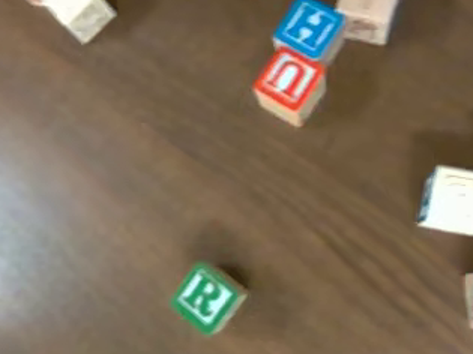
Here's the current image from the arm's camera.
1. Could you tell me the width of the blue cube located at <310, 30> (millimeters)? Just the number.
35
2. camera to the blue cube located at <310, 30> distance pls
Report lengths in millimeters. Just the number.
274
